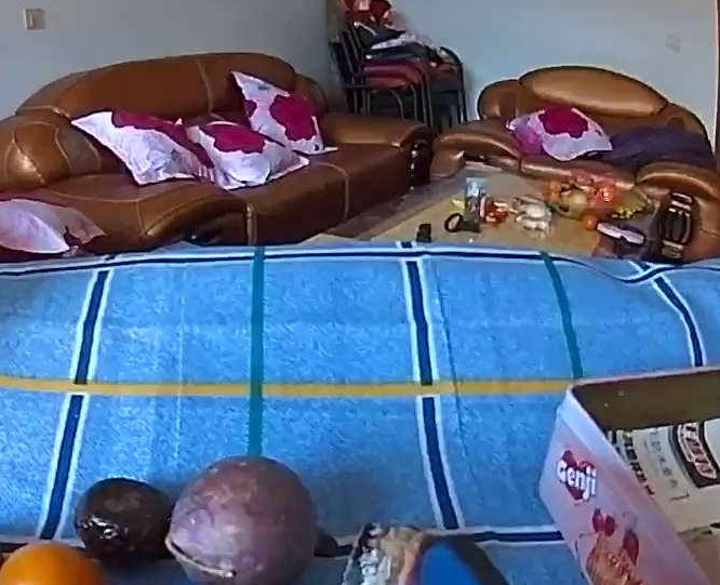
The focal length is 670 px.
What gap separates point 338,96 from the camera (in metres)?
4.186

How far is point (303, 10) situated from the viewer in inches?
157.84

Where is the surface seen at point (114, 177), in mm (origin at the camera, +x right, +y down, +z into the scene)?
(-811, -398, 2101)

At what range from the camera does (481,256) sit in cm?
35.1

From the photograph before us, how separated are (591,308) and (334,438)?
0.155 meters

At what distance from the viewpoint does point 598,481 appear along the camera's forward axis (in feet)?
0.726

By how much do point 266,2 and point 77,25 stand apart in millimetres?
1437

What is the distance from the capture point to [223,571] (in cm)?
18.4

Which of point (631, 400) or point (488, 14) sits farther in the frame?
point (488, 14)

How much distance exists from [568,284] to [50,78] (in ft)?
8.611

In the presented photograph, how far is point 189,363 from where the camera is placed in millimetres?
289

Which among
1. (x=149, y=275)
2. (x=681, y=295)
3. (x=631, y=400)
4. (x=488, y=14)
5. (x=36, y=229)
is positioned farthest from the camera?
(x=488, y=14)

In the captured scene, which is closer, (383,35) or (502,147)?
(502,147)

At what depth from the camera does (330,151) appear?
3092mm

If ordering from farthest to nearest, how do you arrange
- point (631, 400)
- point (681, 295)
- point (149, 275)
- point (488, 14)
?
1. point (488, 14)
2. point (681, 295)
3. point (149, 275)
4. point (631, 400)

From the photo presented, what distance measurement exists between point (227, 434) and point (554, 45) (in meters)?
4.213

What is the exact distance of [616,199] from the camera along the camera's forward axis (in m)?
1.953

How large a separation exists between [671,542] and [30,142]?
235.5cm

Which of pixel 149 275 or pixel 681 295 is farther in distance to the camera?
pixel 681 295

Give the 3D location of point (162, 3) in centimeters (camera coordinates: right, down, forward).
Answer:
(-86.9, -143.3, 292.8)

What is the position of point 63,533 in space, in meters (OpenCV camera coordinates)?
(-0.110, 0.093, 0.223)

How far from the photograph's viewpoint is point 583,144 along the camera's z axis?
3227 mm

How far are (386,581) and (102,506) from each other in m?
0.102
